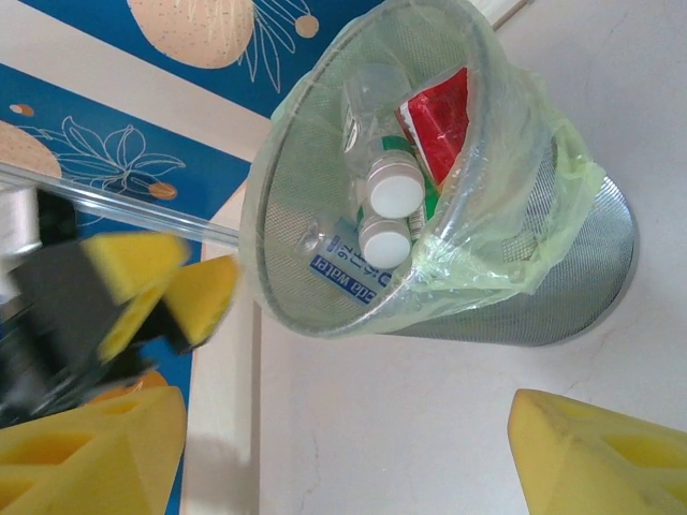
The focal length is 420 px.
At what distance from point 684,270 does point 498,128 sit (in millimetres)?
270

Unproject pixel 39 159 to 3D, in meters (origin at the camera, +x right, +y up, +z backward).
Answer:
(-0.585, 0.190, -0.808)

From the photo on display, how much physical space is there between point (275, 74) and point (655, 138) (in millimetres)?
527

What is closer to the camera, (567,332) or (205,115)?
(567,332)

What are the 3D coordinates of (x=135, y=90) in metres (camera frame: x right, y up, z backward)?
(-0.338, 0.274, -0.687)

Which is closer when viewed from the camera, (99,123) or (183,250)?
(183,250)

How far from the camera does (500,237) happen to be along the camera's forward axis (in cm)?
23.1

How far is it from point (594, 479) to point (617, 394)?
0.393 meters

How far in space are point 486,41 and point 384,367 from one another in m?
0.486

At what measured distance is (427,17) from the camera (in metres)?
0.284

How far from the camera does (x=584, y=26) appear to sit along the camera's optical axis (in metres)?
0.494

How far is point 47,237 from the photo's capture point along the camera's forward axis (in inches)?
9.67

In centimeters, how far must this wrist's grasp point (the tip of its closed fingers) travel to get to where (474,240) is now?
15.2

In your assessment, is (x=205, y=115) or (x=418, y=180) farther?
(x=205, y=115)

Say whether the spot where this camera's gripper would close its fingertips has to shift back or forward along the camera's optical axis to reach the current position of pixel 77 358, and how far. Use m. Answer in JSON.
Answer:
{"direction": "forward", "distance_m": 0.089}

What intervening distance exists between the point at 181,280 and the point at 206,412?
2.281 feet

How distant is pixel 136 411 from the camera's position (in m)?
0.077

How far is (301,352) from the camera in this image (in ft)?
2.680

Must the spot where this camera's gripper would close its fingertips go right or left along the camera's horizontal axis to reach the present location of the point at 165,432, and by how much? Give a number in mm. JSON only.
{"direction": "left", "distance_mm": 37}

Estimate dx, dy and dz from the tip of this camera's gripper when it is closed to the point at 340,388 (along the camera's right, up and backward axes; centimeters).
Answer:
(-0.2, -18.3, -60.2)

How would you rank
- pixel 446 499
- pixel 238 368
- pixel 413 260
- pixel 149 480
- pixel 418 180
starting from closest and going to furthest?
pixel 149 480 < pixel 413 260 < pixel 418 180 < pixel 446 499 < pixel 238 368

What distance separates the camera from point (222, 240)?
1.075 meters

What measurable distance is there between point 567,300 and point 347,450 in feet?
1.431

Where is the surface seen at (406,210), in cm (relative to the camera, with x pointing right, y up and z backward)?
(4.6, 3.3, -29.7)

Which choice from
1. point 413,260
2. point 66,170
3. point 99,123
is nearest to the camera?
point 413,260

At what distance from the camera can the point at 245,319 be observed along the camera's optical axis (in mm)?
1032

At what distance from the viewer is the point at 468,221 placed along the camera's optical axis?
0.217 meters
